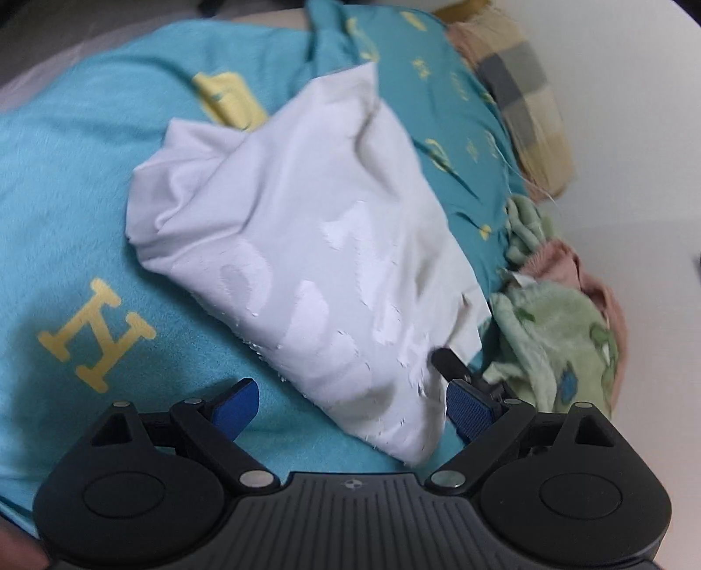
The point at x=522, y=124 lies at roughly 829 millimeters from the camera.
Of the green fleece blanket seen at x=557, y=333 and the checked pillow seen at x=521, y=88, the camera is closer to the green fleece blanket.
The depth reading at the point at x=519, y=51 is 709 millimeters.
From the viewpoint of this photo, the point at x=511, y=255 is 727 millimeters away.
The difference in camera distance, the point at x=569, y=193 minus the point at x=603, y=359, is 674 millimeters.
